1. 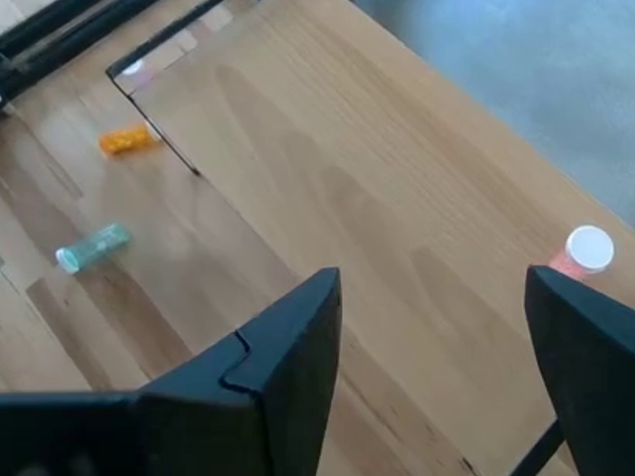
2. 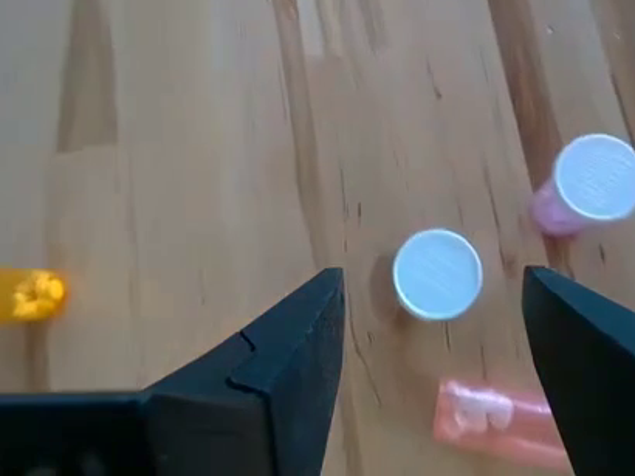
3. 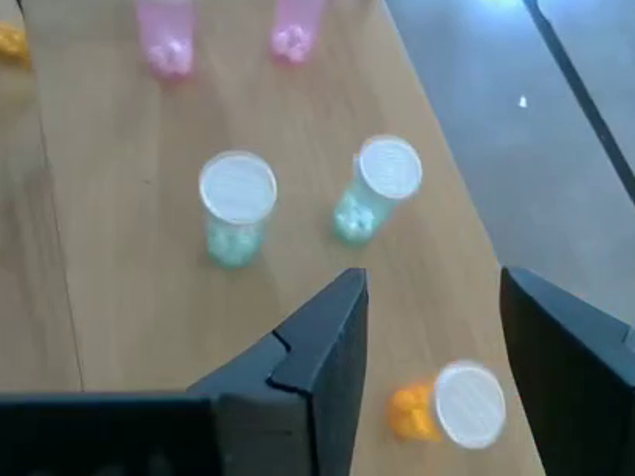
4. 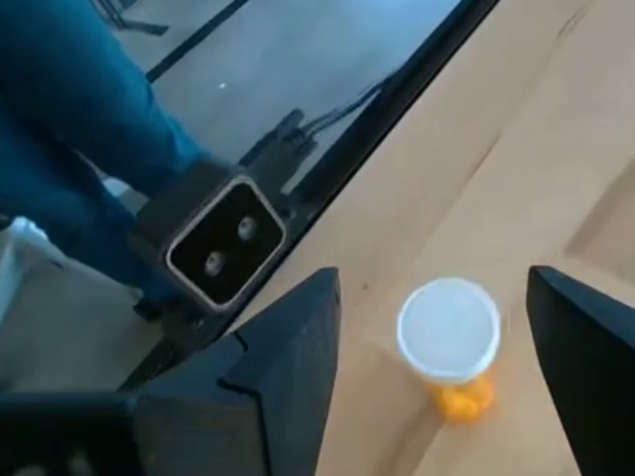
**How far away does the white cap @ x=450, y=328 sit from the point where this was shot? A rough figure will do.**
5 in

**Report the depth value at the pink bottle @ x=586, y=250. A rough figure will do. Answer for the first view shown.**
11 in

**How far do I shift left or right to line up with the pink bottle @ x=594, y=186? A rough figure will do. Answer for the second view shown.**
Right by 2 in

